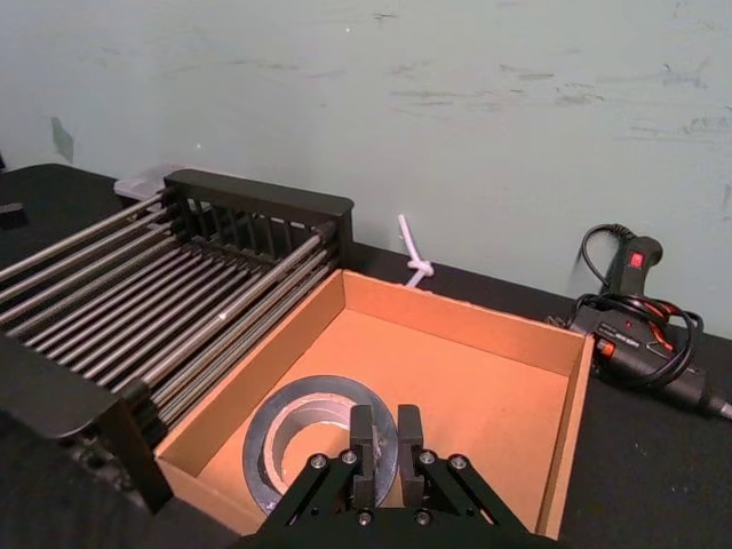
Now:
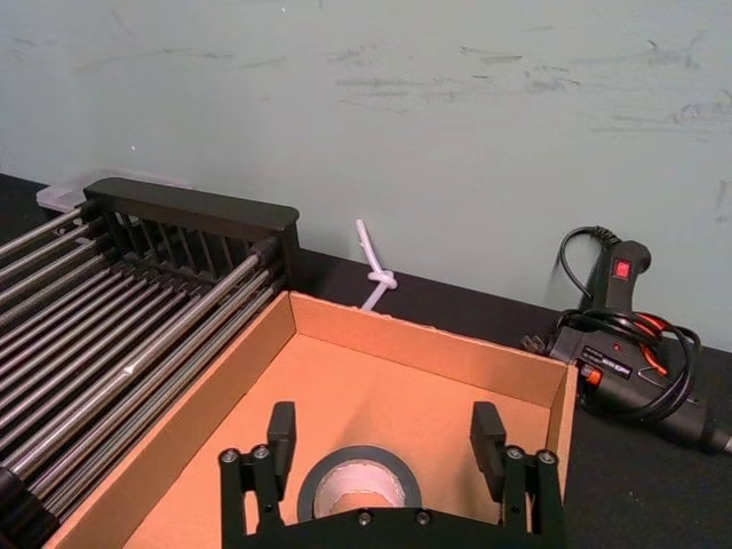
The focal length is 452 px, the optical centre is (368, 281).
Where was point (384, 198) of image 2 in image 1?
[426, 195]
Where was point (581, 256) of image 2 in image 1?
[601, 250]
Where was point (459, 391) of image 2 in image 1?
[489, 361]
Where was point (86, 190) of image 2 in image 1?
[165, 179]
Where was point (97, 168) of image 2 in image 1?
[163, 163]
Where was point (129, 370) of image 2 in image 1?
[222, 316]
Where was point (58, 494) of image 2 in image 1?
[169, 409]
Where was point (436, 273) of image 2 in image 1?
[468, 264]
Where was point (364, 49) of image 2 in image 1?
[416, 65]
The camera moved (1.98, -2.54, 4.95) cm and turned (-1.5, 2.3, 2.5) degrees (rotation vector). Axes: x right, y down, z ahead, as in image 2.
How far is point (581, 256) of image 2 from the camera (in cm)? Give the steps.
Same point in image 1: (601, 250)
Lens distortion: small
Without the rotation = (601, 250) rotated by (1.5, -2.3, -2.5) degrees = (577, 229)
Shift in y = 229 − 256 = -27 px
Pixels from centre = 229 − 281 = -52 px
Depth = (focal length × move down − pixels from centre × move ahead) ÷ shift = (452 × (-2.54) − (-52) × 4.95) ÷ (-27) = (-1148.08 − (-257.4)) ÷ (-27) = -890.68 ÷ (-27) = 33.0 cm
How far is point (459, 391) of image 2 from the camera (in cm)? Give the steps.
Same point in image 1: (489, 361)
Lens distortion: small
Without the rotation = (489, 361) rotated by (1.5, -2.3, -2.5) degrees = (472, 343)
Shift in y = 343 − 391 = -48 px
Pixels from centre = 343 − 281 = 62 px
Depth = (focal length × move down − pixels from centre × move ahead) ÷ shift = (452 × (-2.54) − 62 × 4.95) ÷ (-48) = (-1148.08 − 306.9) ÷ (-48) = -1454.98 ÷ (-48) = 30.3 cm
